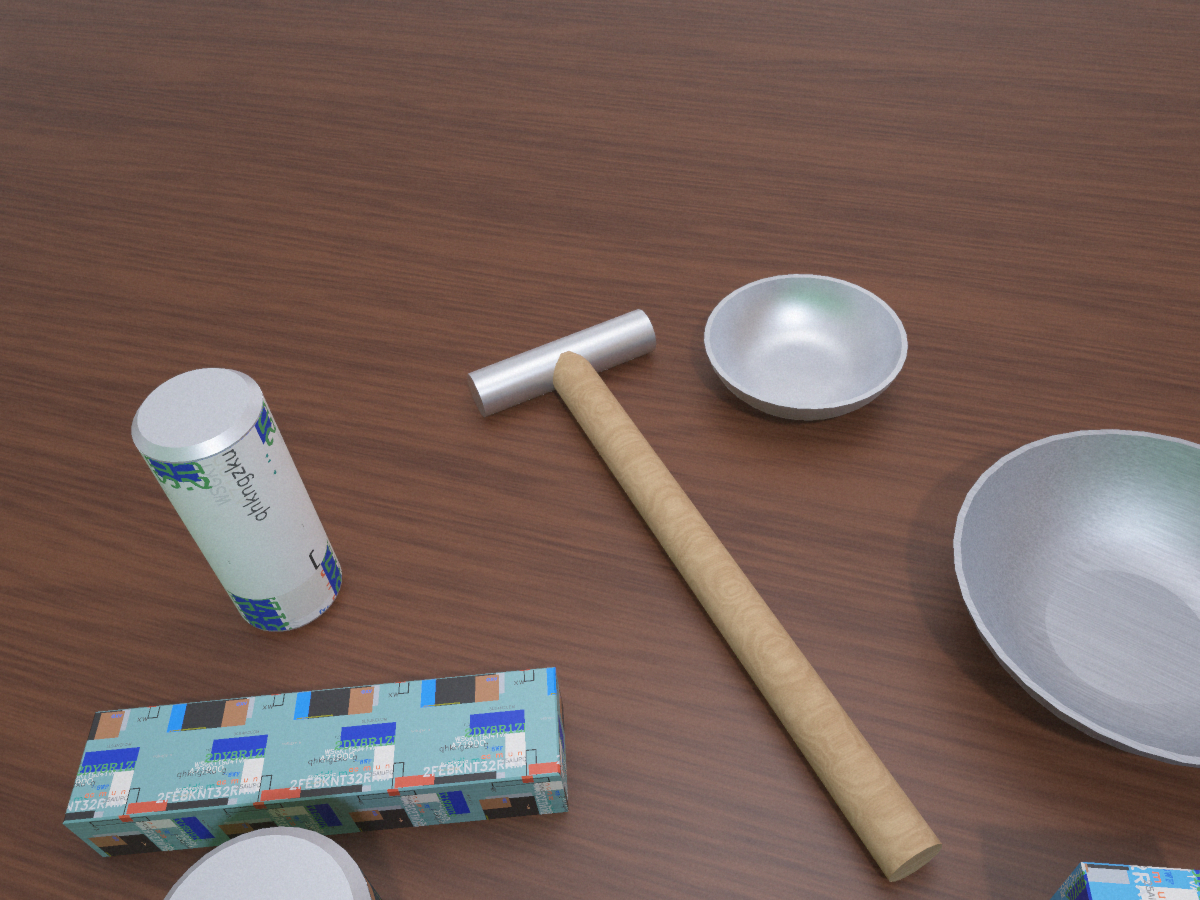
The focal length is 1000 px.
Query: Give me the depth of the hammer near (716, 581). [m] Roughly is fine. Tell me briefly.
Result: It's roughly 0.46 meters from the lens.
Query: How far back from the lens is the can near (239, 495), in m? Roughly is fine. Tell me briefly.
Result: Depth: 0.41 meters.
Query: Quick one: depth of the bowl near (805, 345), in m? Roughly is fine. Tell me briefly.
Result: The depth is 0.59 meters.
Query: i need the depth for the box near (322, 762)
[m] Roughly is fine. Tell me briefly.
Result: 0.40 meters, roughly.
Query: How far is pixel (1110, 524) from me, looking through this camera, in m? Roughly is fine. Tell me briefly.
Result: Its depth is about 0.48 meters.
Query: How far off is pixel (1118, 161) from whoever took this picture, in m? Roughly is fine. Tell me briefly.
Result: The camera is 0.70 meters from pixel (1118, 161).
